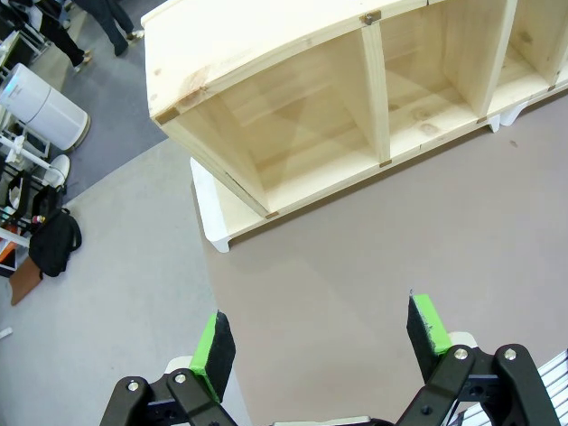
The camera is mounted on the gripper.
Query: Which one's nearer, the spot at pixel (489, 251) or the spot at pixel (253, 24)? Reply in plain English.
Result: It looks like the spot at pixel (253, 24) is nearer.
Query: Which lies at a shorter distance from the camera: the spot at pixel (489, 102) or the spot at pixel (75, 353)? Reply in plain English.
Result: I'd say the spot at pixel (489, 102).
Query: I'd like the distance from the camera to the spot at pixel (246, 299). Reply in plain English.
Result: Its depth is about 20.9in.
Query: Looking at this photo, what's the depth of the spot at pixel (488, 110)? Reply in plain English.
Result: 17.3in.
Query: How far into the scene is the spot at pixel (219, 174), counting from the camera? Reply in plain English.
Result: Estimated at 14.2in.
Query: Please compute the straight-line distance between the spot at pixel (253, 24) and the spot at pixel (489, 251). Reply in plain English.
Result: I'd say 17.8in.
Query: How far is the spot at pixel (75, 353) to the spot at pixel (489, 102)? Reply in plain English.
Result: approx 84.3in
